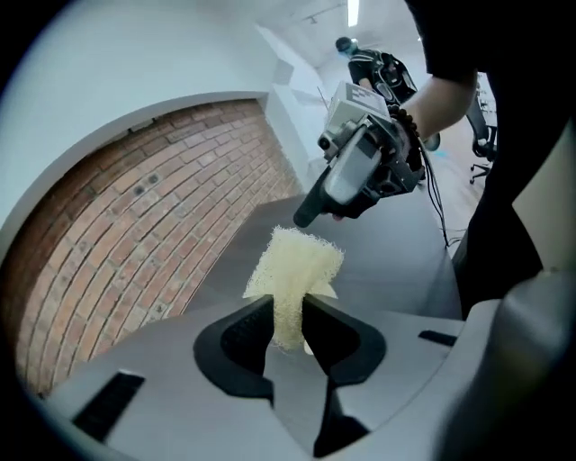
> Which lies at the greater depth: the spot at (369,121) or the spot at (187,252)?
spot at (187,252)
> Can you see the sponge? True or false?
True.
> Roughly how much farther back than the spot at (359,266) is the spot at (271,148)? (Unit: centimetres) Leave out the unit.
76.4
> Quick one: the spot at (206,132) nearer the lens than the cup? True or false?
No cup in view.
